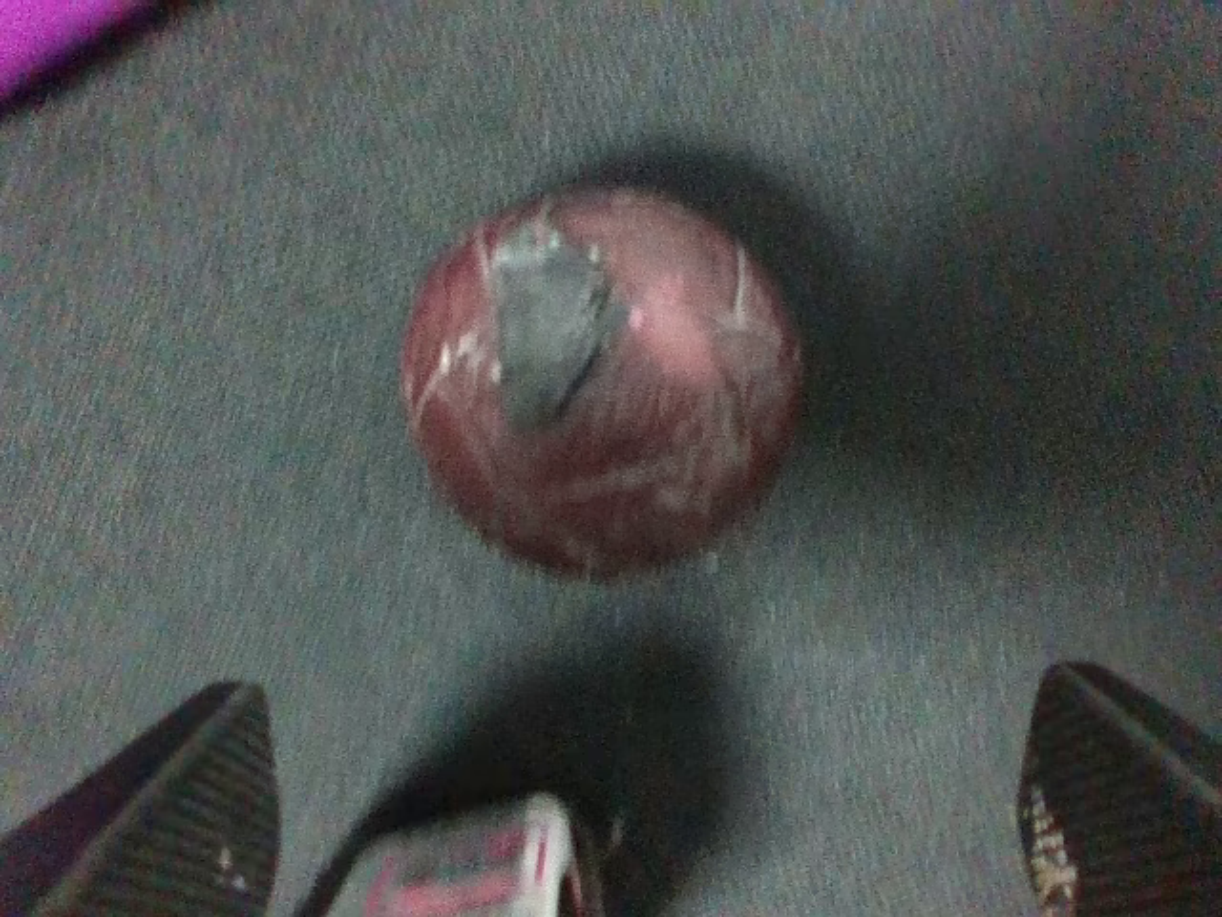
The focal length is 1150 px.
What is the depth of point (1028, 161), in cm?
19.6
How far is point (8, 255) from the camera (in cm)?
19.4
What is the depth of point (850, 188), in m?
0.196
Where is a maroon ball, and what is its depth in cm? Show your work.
Pixel: (604, 354)
Opposite edges: (424, 457), (780, 304)
Apparent size = √((780 - 424)² + (457 - 304)²) = 387 px
Real size ≈ 5.2 cm
Distance from the camera = focal length × real size / apparent size = 1150 × 5.2 / 387 = 15.5 cm
